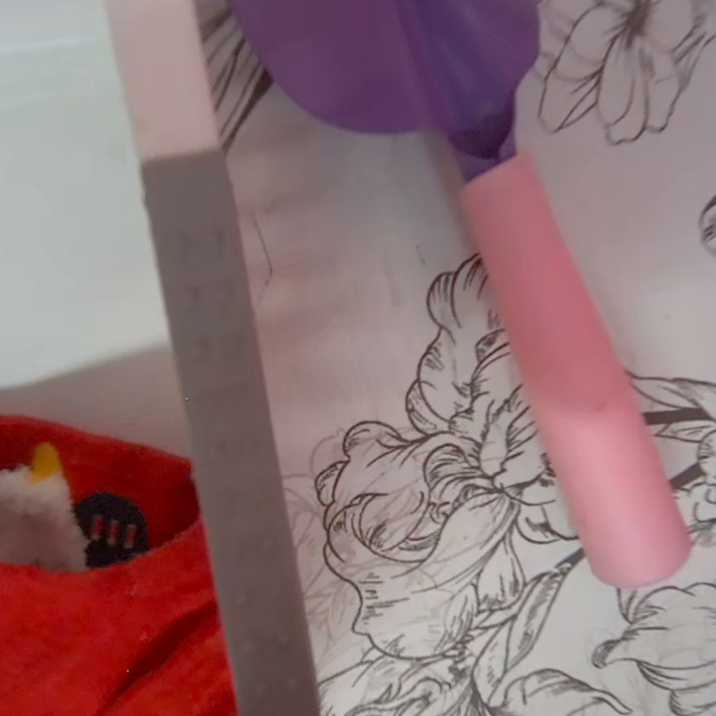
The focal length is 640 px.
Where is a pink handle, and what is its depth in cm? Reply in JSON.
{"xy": [584, 404], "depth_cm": 14.7}
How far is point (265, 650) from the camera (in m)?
0.082
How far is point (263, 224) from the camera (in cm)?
16.4
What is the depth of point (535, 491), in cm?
17.7
